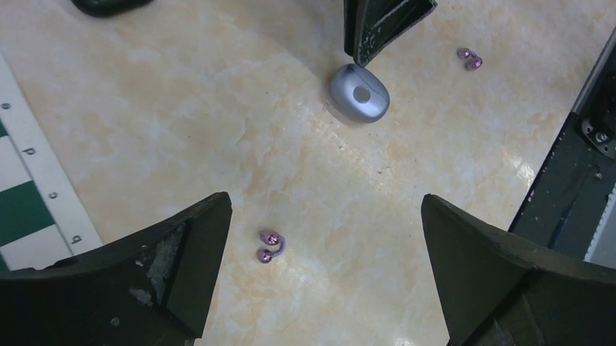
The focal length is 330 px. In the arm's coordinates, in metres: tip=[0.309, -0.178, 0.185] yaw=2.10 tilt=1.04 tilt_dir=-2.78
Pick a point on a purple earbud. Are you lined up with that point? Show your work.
Purple earbud: pixel (271, 238)
Where the gripper would land, going straight down: (271, 207)
Gap right in the picture ~ -0.001 m
Gap up in the picture ~ -0.027 m
Picture right, in the arm's axes = (cos(yaw), sin(yaw)) = (cos(2.10), sin(2.10)) = (-0.505, 0.863)
Picture up, in the arm's axes = (-sin(yaw), cos(yaw)) = (-0.863, -0.505)
Move = gap right * picture right + gap up * picture up = -0.001 * (-0.505, 0.863) + (-0.027) * (-0.863, -0.505) = (0.024, 0.013) m
New position = tip + move = (0.309, -0.178) + (0.024, 0.013) = (0.333, -0.165) m
Length of the move = sqrt(0.024**2 + 0.013**2) = 0.027 m
Lined up (within 0.02 m)? 0.027 >= 0.02, so no
